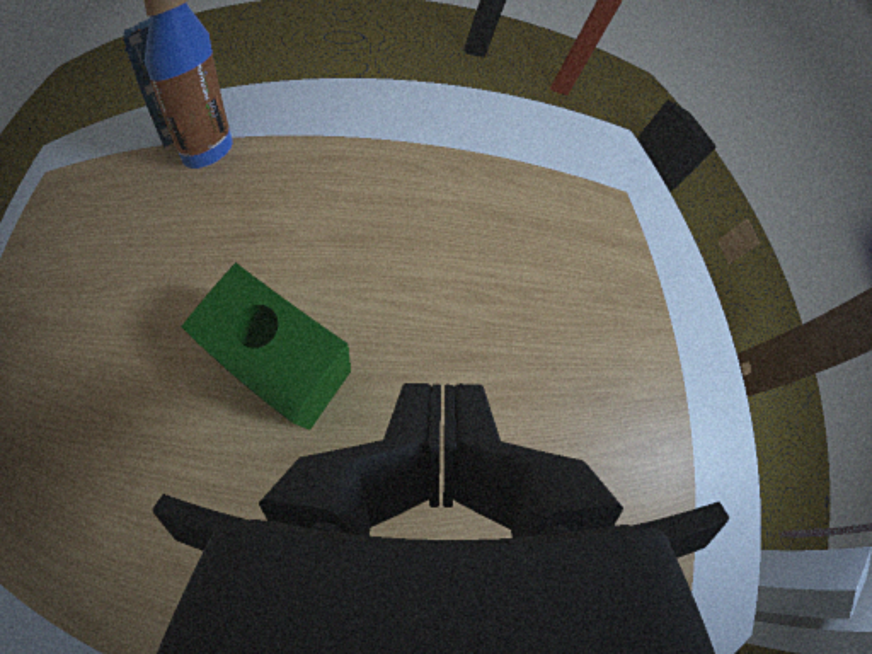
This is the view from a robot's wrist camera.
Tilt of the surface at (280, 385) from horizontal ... 0 degrees
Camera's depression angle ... 66 degrees
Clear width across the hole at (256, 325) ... 2.0 cm
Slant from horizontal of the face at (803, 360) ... 90 degrees
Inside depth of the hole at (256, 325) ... 1.7 cm
